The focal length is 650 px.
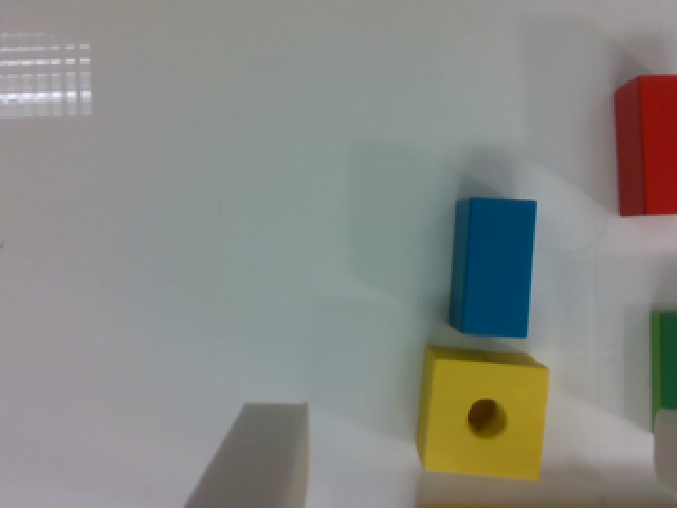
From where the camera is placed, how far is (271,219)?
30.9 cm

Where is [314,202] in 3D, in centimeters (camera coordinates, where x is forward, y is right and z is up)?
(30.9, -1.2, 2.4)

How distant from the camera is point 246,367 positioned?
12.33 inches

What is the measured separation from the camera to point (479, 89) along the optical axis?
305mm

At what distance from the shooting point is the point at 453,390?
28.5 centimetres

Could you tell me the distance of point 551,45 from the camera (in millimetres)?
303

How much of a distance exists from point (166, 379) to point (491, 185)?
182mm

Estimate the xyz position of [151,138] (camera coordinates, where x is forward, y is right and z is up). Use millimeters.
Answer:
(307, -89, 54)

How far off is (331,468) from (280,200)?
0.434ft

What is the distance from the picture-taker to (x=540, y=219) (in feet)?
1.013

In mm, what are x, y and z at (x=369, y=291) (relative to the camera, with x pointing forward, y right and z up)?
(311, 14, -18)

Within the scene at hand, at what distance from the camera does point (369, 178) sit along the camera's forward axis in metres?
0.308

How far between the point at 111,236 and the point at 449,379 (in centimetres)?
17.1

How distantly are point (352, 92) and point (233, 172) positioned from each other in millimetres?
68

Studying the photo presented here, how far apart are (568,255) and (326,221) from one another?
0.380ft

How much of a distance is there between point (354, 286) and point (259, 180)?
6.8 centimetres

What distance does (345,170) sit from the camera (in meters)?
0.308

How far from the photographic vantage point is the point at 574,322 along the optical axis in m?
0.312
